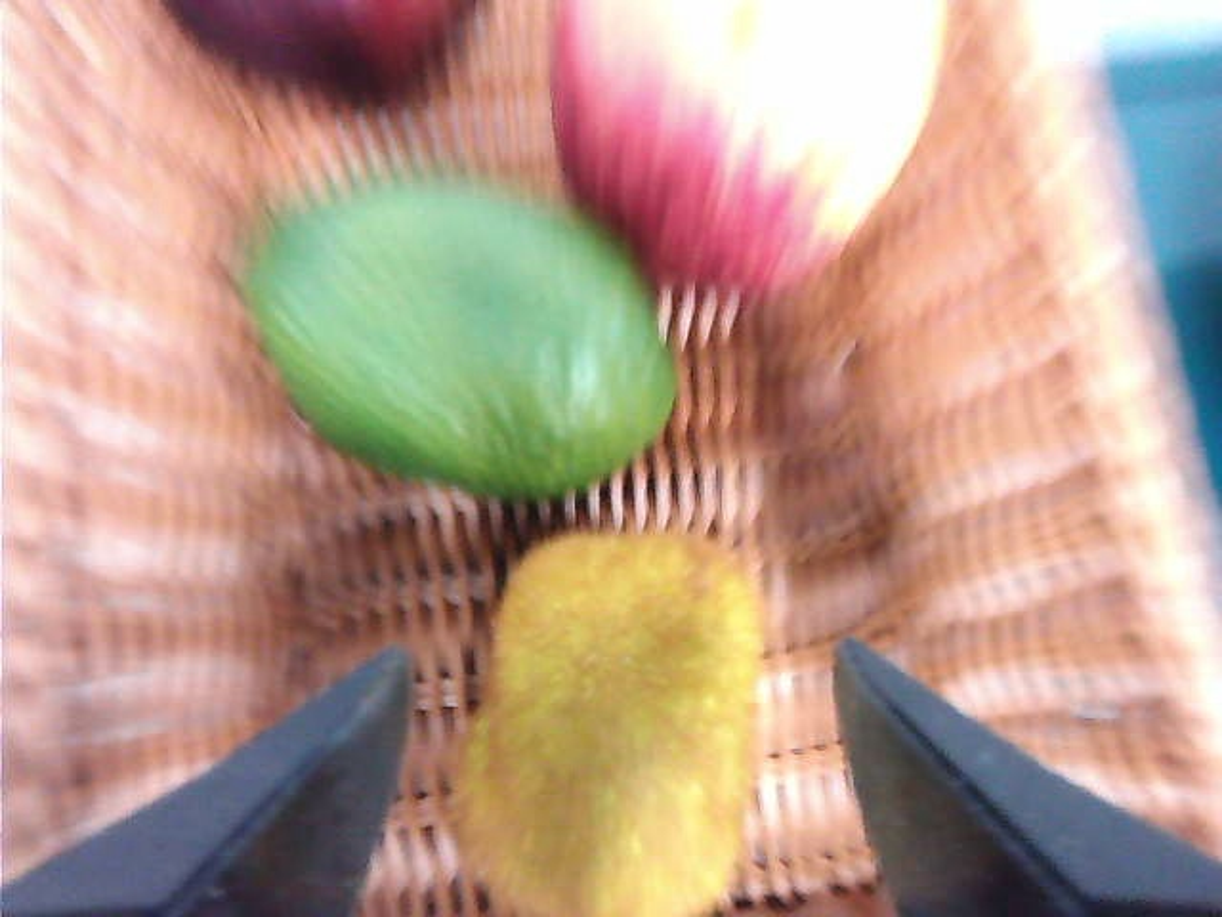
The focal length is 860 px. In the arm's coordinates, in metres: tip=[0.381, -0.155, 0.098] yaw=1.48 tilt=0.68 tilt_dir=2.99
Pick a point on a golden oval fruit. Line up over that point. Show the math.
Golden oval fruit: at (608, 726)
Going straight down, the gripper lands at: (626, 678)
Gap right in the image: about -0.003 m
Gap up in the image: about -0.007 m
Image right, in the arm's axes = (cos(yaw), sin(yaw)) = (cos(1.48), sin(1.48)) = (0.091, 0.996)
Image up, in the arm's axes = (-sin(yaw), cos(yaw)) = (-0.996, 0.091)
Move = gap right * image right + gap up * image up = -0.003 * (0.091, 0.996) + (-0.007) * (-0.996, 0.091) = (0.007, -0.004) m
New position = tip + move = (0.381, -0.155) + (0.007, -0.004) = (0.388, -0.159) m
Length of the move = sqrt(0.007^2 + (-0.004)^2) = 0.008 m
Lined up already (within 0.02 m)? 0.008 < 0.02, so yes
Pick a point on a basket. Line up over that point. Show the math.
Basket: at (993, 537)
Going straight down, the gripper lands at: (626, 678)
Gap right in the image: about 0.074 m
Gap up in the image: about 0.029 m
Image right, in the arm's axes = (cos(yaw), sin(yaw)) = (cos(1.48), sin(1.48)) = (0.091, 0.996)
Image up, in the arm's axes = (-sin(yaw), cos(yaw)) = (-0.996, 0.091)
Move = gap right * image right + gap up * image up = 0.074 * (0.091, 0.996) + 0.029 * (-0.996, 0.091) = (-0.022, 0.076) m
New position = tip + move = (0.381, -0.155) + (-0.022, 0.076) = (0.359, -0.079) m
Length of the move = sqrt((-0.022)^2 + 0.076^2) = 0.079 m
Lined up already (within 0.02 m)? 0.079 >= 0.02, so no
